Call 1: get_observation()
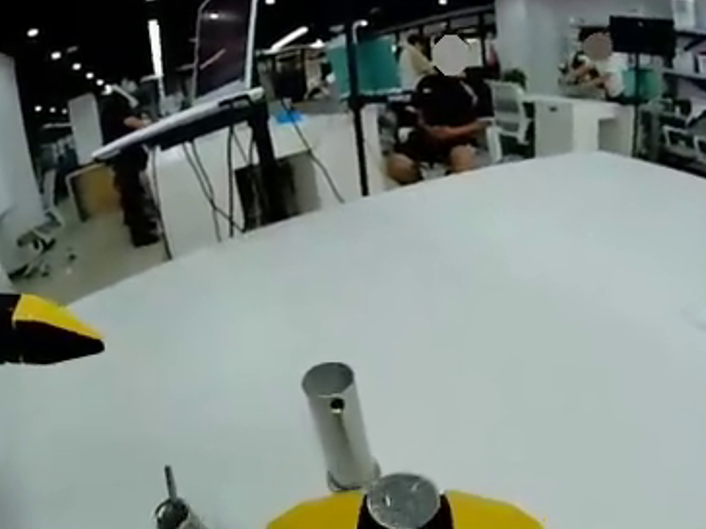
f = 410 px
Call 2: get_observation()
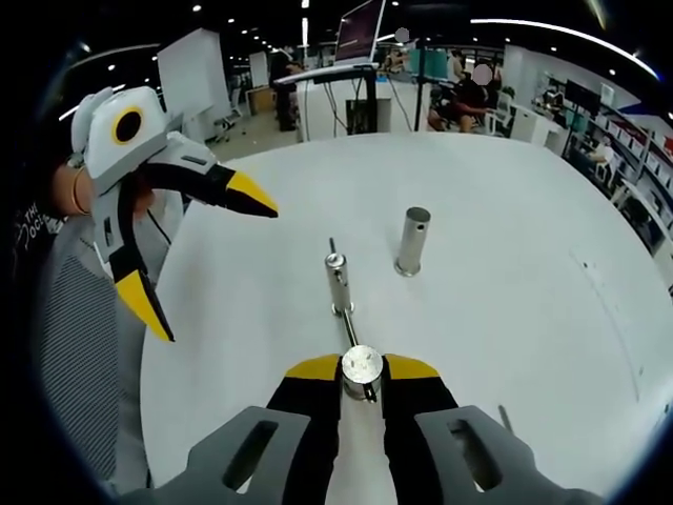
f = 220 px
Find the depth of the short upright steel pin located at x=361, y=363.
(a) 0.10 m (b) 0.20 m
a
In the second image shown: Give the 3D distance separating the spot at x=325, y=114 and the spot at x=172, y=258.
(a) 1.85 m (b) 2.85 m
a
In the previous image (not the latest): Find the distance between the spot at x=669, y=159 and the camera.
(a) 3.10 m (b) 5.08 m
a
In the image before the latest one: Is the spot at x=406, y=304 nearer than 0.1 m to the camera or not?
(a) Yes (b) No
b
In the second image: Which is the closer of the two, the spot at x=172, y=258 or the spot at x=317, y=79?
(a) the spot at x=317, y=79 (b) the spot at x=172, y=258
b
